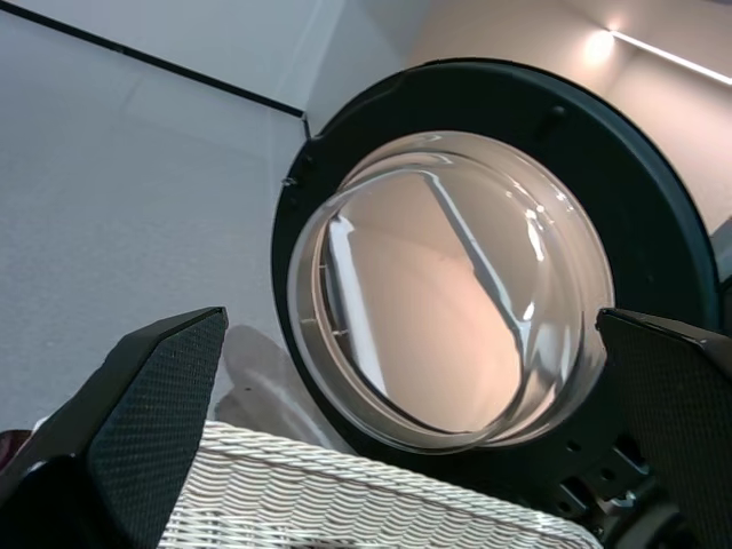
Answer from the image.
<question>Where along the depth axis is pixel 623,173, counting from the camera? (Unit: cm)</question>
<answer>28.3</answer>
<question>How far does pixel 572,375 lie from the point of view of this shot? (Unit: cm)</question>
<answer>32.7</answer>
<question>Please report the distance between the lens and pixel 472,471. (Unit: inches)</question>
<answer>15.8</answer>
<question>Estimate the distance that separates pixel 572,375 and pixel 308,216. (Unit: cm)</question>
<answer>28.5</answer>
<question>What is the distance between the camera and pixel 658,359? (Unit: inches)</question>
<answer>3.4</answer>
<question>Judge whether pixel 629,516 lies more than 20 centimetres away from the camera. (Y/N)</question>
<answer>Y</answer>
